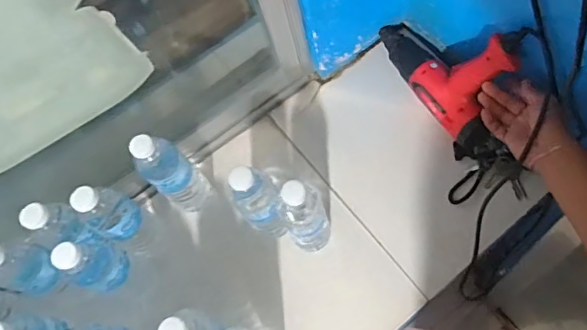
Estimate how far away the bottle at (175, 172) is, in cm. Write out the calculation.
Edges: (133, 137), (203, 205)
Physical size ≈ 14.4 cm
Size in the image = √((203 − 133)² + (205 − 137)²) = 98 px
Focal length ≈ 510 px
Distance from the camera = focal length × physical size ÷ size in the image = 510 × 14.4 ÷ 98 = 74.9 cm
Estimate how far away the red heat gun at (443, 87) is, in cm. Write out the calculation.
Edges: (379, 34), (524, 34)
Physical size ≈ 23.7 cm
Size in the image = 524 − 379 = 145 px
Distance from the camera = focal length × physical size ÷ size in the image = 510 × 23.7 ÷ 145 = 83.4 cm
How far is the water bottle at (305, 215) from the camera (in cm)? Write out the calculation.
Edges: (298, 179), (312, 251)
Physical size ≈ 10.5 cm
Size in the image = √((312 − 298)² + (251 − 179)²) = 73 px
Distance from the camera = focal length × physical size ÷ size in the image = 510 × 10.5 ÷ 73 = 73.4 cm
